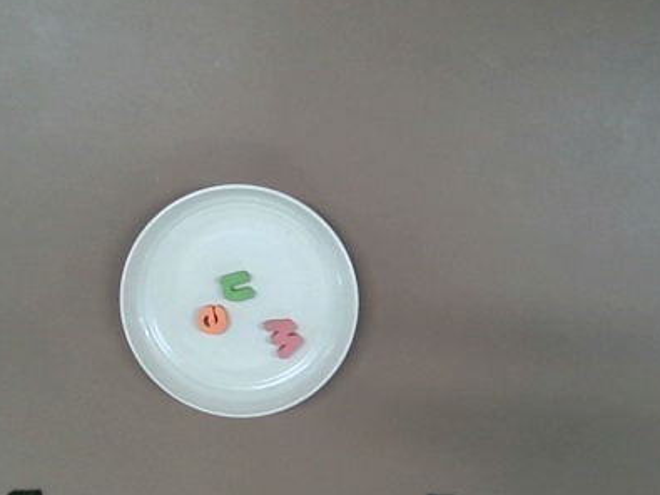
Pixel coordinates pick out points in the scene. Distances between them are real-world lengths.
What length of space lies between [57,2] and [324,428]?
42.7 centimetres

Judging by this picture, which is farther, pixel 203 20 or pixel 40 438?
pixel 40 438

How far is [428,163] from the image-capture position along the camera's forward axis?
548 mm

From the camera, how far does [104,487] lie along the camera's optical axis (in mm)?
577

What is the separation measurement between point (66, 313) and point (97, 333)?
33mm

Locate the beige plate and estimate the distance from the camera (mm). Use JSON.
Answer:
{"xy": [174, 246], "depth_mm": 537}

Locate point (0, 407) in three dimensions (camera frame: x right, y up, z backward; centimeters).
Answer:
(-30.1, -14.6, -56.4)

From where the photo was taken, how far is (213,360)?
1.824ft

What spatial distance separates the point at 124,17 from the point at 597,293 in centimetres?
45.8

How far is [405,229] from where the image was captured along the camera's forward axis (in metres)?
0.554

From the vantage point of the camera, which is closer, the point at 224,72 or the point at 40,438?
the point at 224,72

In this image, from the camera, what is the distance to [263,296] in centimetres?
54.9

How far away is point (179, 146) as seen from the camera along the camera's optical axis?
0.539 metres

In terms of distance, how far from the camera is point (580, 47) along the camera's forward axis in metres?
0.540

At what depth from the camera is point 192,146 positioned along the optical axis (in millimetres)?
539

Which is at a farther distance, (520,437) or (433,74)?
(520,437)

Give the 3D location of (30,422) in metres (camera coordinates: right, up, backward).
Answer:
(-0.274, -0.160, -0.567)

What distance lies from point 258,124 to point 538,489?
40.8 centimetres
